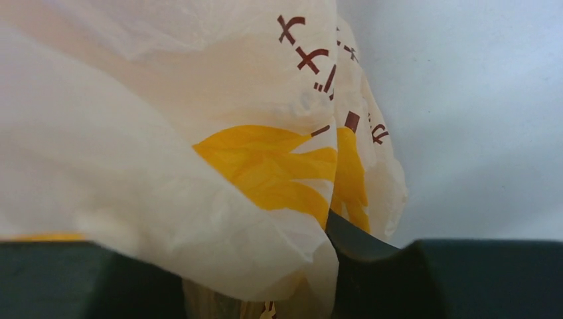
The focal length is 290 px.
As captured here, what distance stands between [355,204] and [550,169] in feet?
0.309

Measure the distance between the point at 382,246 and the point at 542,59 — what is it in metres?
0.135

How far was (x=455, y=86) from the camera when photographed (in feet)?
0.480

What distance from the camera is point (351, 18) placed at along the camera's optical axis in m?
0.157

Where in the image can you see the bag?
[166,166]

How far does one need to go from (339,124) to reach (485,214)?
0.290 ft

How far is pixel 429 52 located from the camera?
5.84 inches

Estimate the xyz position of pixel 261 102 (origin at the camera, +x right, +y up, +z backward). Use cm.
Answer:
(-1.1, 3.4, -17.4)

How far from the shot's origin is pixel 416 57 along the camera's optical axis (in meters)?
0.150

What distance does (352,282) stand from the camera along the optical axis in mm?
48

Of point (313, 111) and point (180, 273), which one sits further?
point (313, 111)

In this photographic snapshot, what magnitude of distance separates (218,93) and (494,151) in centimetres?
15.8

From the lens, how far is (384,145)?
0.156 m

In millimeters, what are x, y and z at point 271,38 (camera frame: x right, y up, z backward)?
(-5, 70, -166)

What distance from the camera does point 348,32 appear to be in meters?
0.157

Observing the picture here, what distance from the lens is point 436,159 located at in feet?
0.496

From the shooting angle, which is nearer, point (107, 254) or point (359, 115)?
point (107, 254)

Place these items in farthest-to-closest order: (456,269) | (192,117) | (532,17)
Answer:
1. (192,117)
2. (532,17)
3. (456,269)
